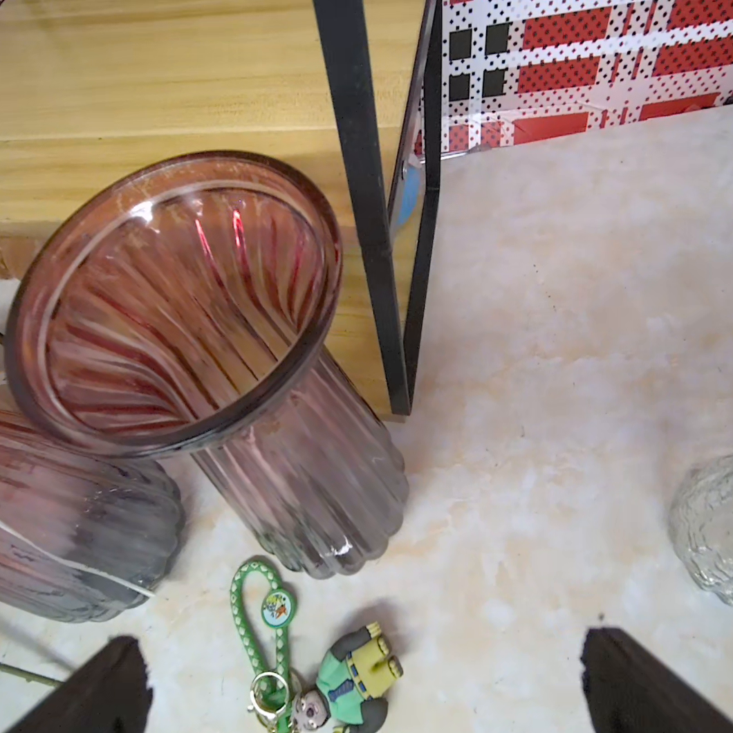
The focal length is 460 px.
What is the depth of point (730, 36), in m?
0.390
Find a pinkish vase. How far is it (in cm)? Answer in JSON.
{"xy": [180, 292], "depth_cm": 16.7}
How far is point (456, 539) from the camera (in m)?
0.297
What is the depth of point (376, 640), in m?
0.260
